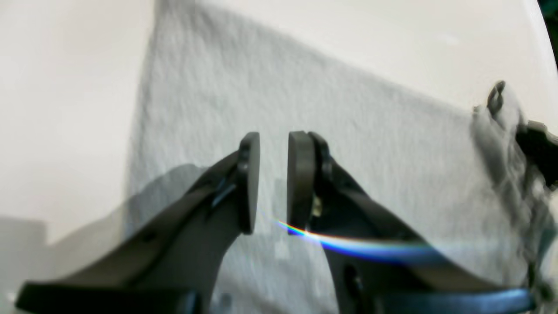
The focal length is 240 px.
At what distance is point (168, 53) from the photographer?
0.179 metres

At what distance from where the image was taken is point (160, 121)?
16.9 cm

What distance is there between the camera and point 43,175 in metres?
0.141

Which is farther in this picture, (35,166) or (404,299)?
(35,166)

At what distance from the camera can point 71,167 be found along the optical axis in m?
0.147

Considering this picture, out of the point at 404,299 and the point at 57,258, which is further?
the point at 57,258

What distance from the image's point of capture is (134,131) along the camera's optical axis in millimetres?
162

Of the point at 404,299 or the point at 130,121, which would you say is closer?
the point at 404,299

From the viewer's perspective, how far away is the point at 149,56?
0.573 ft

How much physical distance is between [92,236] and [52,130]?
0.234 ft

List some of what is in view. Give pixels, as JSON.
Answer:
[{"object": "shirt", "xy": [348, 121]}]

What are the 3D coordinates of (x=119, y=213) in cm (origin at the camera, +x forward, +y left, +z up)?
(15.0, 10.5, -3.4)

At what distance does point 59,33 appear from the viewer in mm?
158

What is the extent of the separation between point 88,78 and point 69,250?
0.366ft

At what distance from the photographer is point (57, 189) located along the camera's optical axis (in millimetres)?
142

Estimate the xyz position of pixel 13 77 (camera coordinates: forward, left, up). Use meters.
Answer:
(0.143, 0.169, 0.051)

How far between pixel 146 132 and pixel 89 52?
0.068 meters

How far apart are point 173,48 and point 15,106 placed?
0.341 ft
